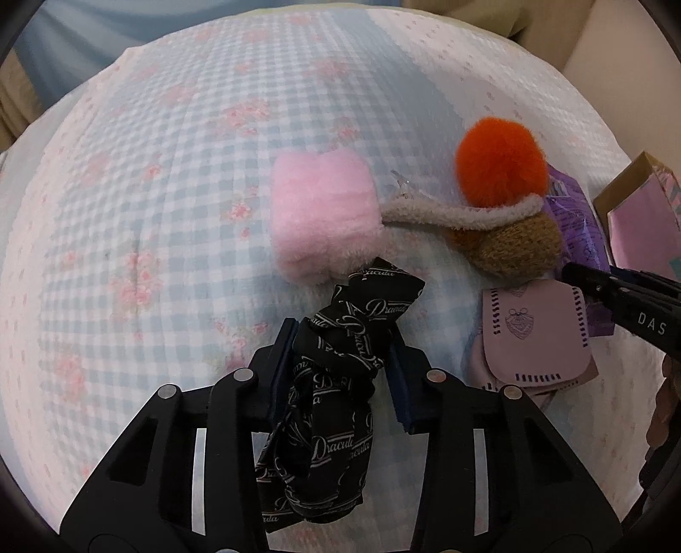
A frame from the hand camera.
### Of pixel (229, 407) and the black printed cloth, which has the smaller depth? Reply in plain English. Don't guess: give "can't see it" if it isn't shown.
In the depth comparison of pixel (229, 407) and the black printed cloth, the closer one is pixel (229, 407).

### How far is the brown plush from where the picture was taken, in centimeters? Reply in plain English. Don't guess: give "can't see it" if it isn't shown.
In camera coordinates, the brown plush has a depth of 13.6 centimetres.

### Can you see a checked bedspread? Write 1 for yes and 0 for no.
1

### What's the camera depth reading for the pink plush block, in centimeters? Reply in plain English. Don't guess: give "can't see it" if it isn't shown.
The pink plush block lies at roughly 12.0 centimetres from the camera.

